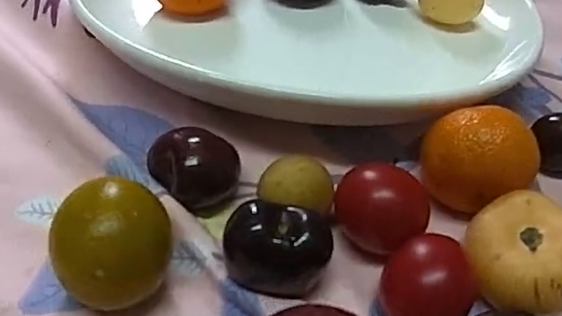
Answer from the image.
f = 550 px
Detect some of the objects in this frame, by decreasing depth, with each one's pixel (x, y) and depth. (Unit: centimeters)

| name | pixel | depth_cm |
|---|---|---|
| dark purple round fruit | [200, 169] | 18.3 |
| green round fruit | [297, 180] | 17.9 |
| red cherry tomato | [378, 207] | 17.5 |
| dark purple round fruit | [270, 248] | 15.7 |
| green round fruit | [110, 240] | 14.4 |

